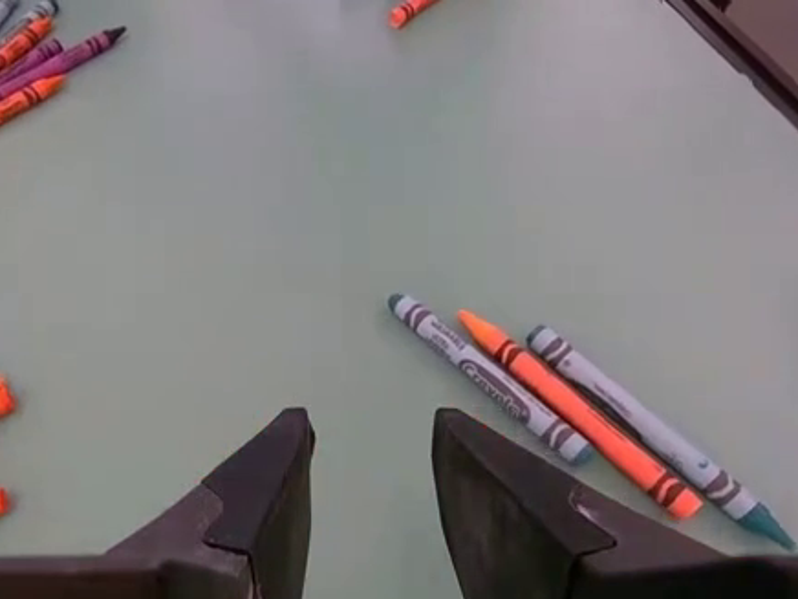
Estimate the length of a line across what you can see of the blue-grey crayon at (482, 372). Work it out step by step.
True size ≈ 8.4 cm
Endpoints: (391, 296), (585, 458)
Apparent size = √((585 − 391)² + (458 − 296)²) = 253 px
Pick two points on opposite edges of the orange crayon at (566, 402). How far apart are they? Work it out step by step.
True size ≈ 9.4 cm
Endpoints: (461, 310), (694, 514)
Apparent size = √((694 − 461)² + (514 − 310)²) = 310 px
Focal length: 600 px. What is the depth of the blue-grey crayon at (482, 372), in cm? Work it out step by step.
Distance = focal length × true size ÷ apparent size = 600 × 8.4 ÷ 253 = 19.9 cm
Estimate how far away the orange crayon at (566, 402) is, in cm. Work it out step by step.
Distance = focal length × true size ÷ apparent size = 600 × 9.4 ÷ 310 = 18.2 cm
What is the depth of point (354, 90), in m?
0.298
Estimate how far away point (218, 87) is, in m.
0.309
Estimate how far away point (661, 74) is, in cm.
28.6
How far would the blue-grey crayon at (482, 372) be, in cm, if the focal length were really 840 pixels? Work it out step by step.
Distance = focal length × true size ÷ apparent size = 840 × 8.4 ÷ 253 = 27.9 cm
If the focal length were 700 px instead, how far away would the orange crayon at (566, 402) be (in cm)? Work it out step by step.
Distance = focal length × true size ÷ apparent size = 700 × 9.4 ÷ 310 = 21.2 cm
